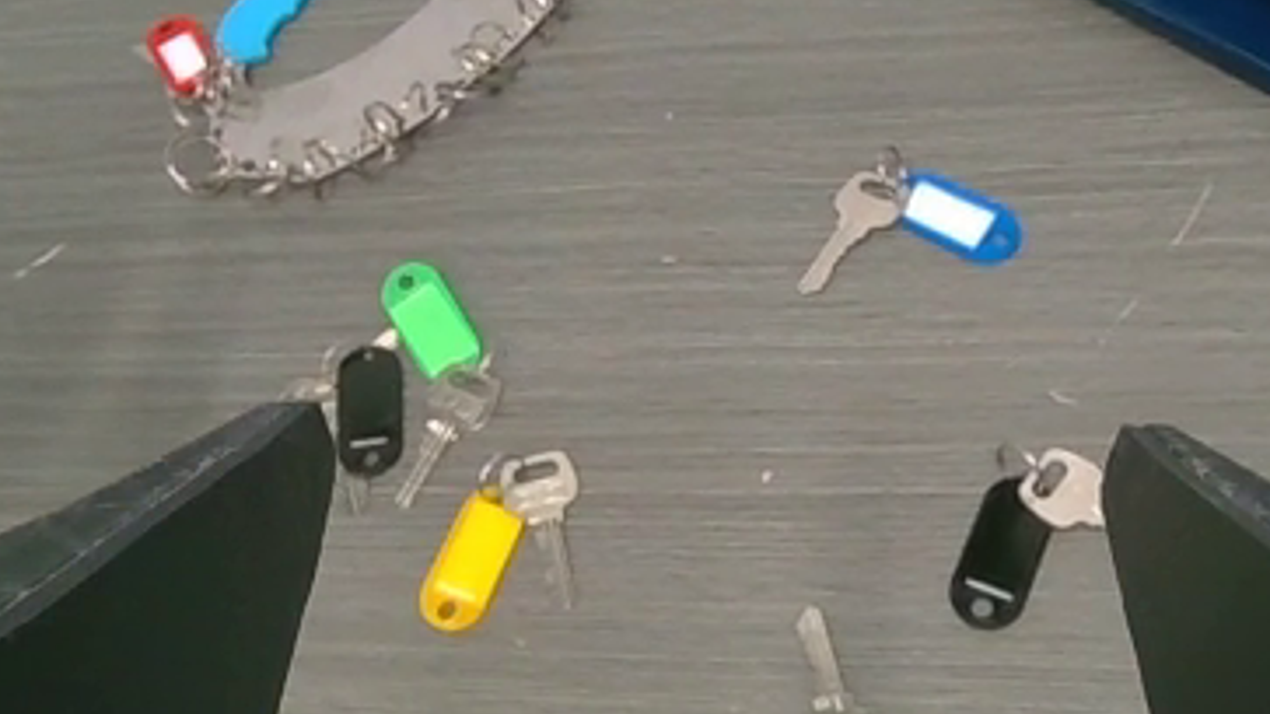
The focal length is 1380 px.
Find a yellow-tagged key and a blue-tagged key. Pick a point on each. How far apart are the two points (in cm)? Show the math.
Yellow-tagged key: at (484, 540), depth ≈ 43.4 cm
Blue-tagged key: at (949, 215), depth ≈ 46.6 cm
Difference in the image plane ≈ 18.5 cm
Depth difference = 46.6 − 43.4 = 3.2 cm
Straight-line distance = √(difference in the image plane² + depth difference²) = √(18.5² + 3.2²) = 18.8 cm
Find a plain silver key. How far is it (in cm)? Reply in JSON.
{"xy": [872, 201], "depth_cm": 47.5}
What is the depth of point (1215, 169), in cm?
46.0
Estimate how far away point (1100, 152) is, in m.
0.472
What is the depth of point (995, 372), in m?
0.436
